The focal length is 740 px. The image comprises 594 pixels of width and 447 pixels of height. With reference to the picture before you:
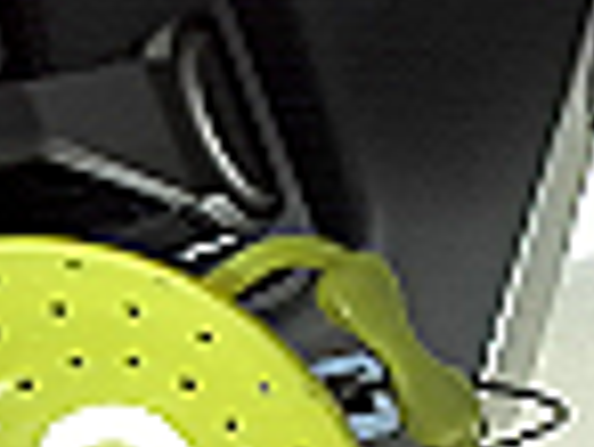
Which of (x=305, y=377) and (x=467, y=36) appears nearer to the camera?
(x=305, y=377)

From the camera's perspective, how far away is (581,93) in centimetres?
40.6

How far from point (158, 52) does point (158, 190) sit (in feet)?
0.25

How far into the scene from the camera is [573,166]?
454 mm

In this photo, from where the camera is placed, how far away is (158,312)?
5.69 inches

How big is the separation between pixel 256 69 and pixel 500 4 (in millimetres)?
135

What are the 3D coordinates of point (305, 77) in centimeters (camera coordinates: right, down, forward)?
(0.4, -8.3, 43.0)

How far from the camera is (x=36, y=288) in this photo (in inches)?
5.65

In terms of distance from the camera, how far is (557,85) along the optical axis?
0.39 meters

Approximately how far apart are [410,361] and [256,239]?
241mm

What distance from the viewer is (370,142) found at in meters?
0.42

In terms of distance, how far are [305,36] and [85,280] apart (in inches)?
12.38

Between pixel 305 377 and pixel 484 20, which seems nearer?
pixel 305 377

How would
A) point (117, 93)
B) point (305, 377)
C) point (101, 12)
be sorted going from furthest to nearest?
point (101, 12), point (117, 93), point (305, 377)

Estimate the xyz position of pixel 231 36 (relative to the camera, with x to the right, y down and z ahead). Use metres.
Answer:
(-0.037, -0.103, 0.416)

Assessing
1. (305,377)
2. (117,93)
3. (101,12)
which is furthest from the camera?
(101,12)

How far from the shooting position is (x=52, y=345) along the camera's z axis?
5.93 inches

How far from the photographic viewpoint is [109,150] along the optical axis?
34.6 centimetres

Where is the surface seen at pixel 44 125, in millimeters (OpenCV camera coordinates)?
(-107, -41, 314)

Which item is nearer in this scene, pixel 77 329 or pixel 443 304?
pixel 77 329

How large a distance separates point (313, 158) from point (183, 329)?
0.941ft

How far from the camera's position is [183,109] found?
0.38 m

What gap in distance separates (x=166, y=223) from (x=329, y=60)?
5.16 inches
